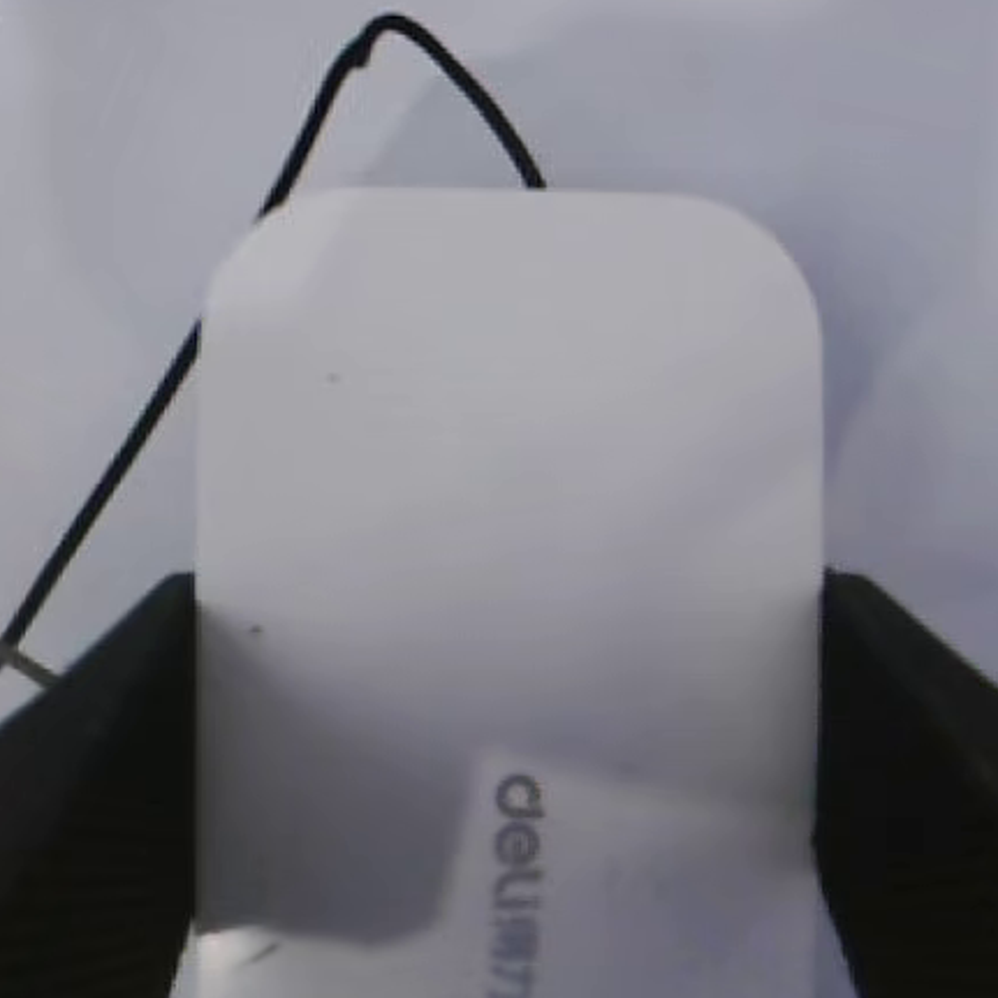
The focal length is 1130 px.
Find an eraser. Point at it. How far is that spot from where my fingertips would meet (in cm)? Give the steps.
Where the fingertips would meet: pixel (510, 643), depth ≈ 12.1 cm
Eraser: pixel (505, 473), depth ≈ 10.9 cm
Ahead = object depth - fingertip depth = 10.9 - 12.1 = -1.2 cm
Right of the fingertips ≈ 0.0 cm
Down from the fingertips ≈ -1.9 cm
Distance = sqrt(ahead^2 + right^2 + down^2) = sqrt((-1.2)^2 + 0.0^2 + (-1.9)^2) = 2.2 cm
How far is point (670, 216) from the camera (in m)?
0.113
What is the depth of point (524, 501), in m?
0.109
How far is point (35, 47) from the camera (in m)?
0.133
